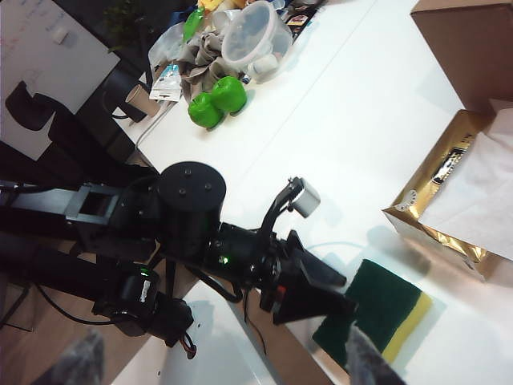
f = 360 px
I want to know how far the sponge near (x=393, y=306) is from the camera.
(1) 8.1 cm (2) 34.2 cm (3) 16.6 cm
2
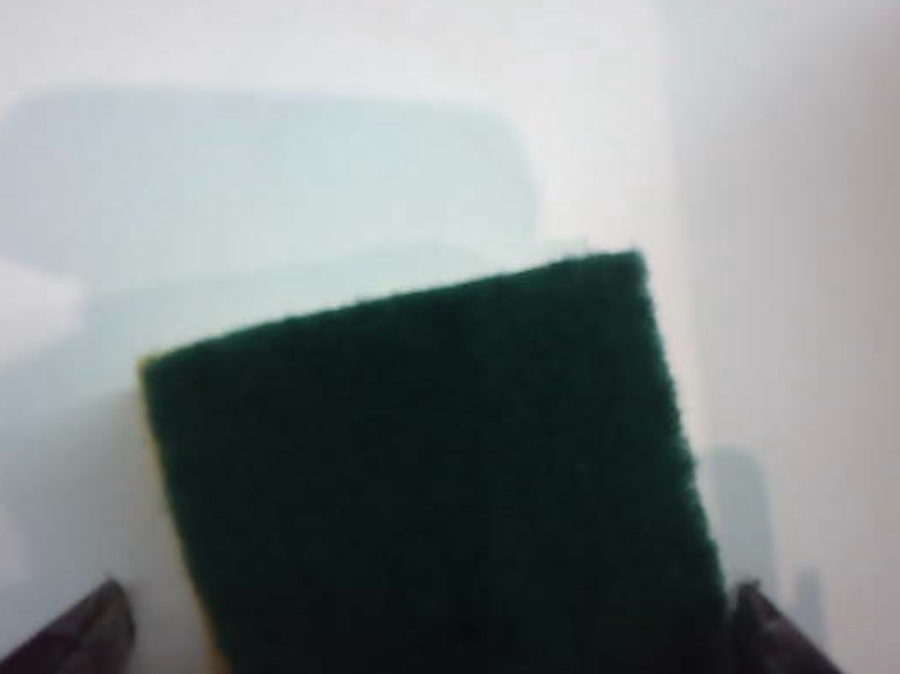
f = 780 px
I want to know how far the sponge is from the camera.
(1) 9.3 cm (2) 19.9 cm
1
